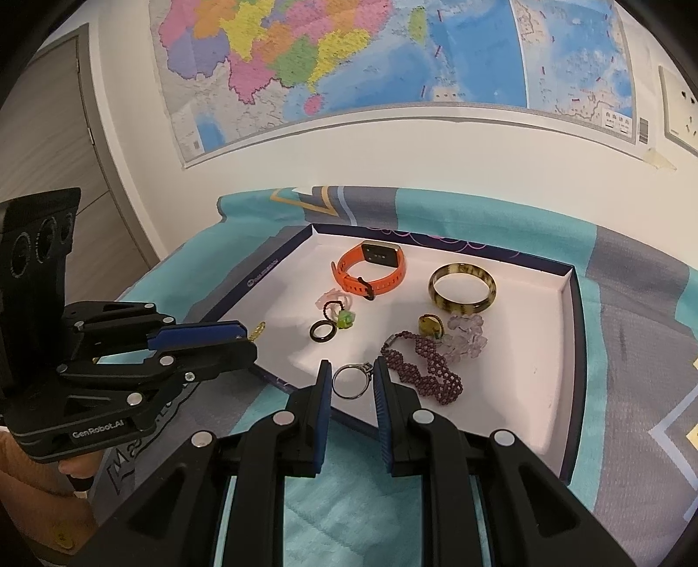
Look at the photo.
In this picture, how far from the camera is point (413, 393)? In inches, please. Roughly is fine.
That's 4 inches.

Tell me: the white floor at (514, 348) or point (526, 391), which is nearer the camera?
Point (526, 391) is closer.

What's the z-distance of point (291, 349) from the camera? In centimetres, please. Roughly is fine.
It's roughly 22 centimetres from the lens.

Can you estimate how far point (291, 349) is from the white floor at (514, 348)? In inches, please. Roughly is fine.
Around 7 inches, point to point.

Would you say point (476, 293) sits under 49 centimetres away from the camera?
Yes.

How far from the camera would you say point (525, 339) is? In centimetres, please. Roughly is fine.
That's 17 centimetres.

